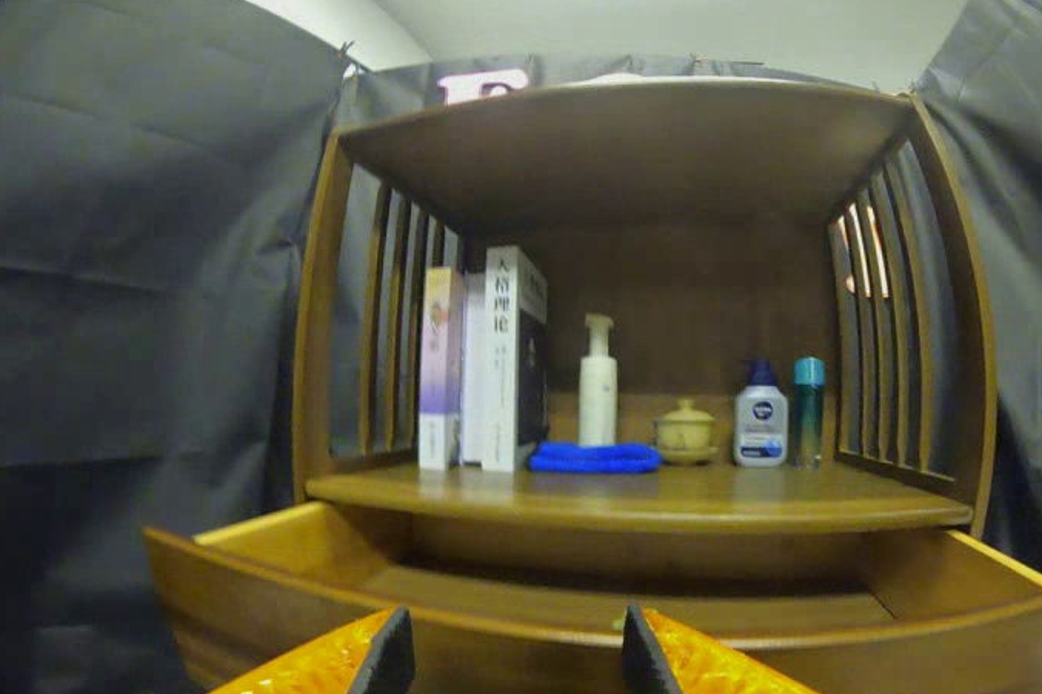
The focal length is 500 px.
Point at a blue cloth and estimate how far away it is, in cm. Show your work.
Location: (594, 456)
Edges: (530, 457), (661, 460)
Size in the image = sqrt((661 - 530)^2 + (460 - 457)^2) = 131 px
Physical size: about 13.8 cm
Depth = focal length * physical size / size in the image = 500 * 13.8 / 131 = 52.7 cm
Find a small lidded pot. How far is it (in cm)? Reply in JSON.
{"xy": [687, 434], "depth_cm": 56.8}
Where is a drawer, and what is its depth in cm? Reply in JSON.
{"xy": [604, 660], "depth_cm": 15.8}
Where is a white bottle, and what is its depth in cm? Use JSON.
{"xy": [761, 416], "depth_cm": 54.6}
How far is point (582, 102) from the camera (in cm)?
36.6
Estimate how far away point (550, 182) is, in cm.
54.3
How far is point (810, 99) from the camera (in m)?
0.303
